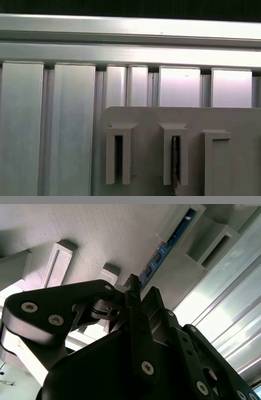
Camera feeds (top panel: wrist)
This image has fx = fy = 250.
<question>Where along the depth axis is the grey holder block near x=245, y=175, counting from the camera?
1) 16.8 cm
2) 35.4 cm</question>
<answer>1</answer>
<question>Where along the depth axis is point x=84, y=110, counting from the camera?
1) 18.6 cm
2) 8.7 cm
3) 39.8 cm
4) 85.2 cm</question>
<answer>1</answer>
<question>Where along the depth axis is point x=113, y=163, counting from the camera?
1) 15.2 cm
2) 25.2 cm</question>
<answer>1</answer>
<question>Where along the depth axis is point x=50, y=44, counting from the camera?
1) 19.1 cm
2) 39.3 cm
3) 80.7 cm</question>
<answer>1</answer>
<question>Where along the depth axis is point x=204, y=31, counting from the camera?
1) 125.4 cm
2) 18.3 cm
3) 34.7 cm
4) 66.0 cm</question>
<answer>2</answer>
